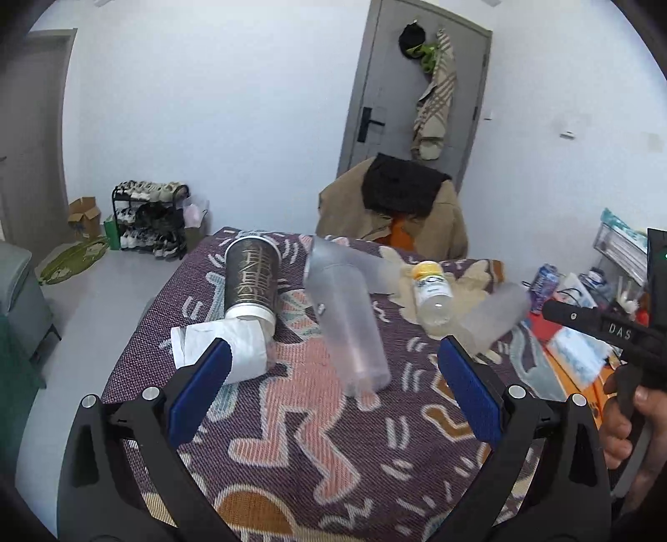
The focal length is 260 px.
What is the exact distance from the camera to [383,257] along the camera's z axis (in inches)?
19.52

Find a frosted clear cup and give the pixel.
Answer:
(350, 329)

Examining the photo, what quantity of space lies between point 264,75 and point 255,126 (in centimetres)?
35.2

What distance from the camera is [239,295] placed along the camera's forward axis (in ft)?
0.936

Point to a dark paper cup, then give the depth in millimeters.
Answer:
(250,279), 305 millimeters

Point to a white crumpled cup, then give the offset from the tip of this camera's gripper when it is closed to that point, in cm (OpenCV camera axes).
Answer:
(249, 349), offset (-8.2, 4.5, 10.2)

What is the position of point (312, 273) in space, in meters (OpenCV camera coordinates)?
(-0.029, 0.008, 0.349)

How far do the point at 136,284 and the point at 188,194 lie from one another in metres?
0.727

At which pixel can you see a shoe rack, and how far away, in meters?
(150, 221), 1.461 meters

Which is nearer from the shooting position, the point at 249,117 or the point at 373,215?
the point at 373,215

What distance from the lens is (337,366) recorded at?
0.263 meters

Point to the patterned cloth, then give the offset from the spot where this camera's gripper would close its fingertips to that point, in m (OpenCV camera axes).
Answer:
(317, 438), offset (-0.016, 0.137, 0.086)

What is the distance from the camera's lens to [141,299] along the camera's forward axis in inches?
48.52

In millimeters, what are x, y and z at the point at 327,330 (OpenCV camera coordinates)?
(-7, 74, 293)

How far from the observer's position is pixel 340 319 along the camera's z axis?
0.950 ft

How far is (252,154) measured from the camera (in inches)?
59.74

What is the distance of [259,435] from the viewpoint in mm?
207

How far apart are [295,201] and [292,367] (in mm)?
1554

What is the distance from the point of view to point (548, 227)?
86.3 centimetres

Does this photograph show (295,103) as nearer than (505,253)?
No

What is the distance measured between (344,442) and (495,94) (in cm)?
194.4

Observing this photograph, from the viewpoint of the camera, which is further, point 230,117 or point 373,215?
point 230,117
